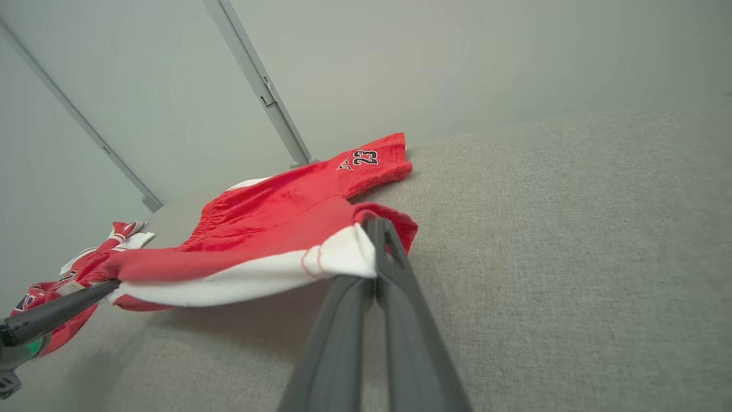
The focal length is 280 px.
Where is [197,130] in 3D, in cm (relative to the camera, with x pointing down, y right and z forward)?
(-24.4, -55.7, 91.5)

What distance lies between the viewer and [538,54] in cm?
49.8

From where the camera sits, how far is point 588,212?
0.20 m

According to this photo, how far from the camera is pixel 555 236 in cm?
19.5

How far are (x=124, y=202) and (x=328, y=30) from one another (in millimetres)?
1154

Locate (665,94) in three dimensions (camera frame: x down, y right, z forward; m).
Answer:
(-0.190, 0.513, 0.464)

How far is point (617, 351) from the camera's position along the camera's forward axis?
0.14 meters

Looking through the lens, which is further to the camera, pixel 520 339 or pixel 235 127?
pixel 235 127

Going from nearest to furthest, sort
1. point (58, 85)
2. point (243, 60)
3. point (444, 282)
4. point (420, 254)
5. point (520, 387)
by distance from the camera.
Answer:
point (520, 387), point (444, 282), point (420, 254), point (243, 60), point (58, 85)

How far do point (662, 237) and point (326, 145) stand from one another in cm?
72.6

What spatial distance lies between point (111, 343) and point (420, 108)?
2.120 ft

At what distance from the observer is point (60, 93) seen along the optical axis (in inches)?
38.90

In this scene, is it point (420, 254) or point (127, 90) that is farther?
point (127, 90)

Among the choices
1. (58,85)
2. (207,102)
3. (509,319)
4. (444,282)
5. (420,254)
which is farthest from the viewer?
(58,85)

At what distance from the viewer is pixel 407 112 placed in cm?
65.9

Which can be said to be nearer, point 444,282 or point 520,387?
point 520,387

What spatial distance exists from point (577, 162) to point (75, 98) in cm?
152.3

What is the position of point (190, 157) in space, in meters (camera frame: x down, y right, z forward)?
(-0.173, -0.647, 1.019)

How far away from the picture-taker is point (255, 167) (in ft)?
3.10

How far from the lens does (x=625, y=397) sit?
121mm

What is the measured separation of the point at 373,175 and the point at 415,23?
0.39 metres

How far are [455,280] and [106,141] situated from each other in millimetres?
1488

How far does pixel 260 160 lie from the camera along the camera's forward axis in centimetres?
91.6
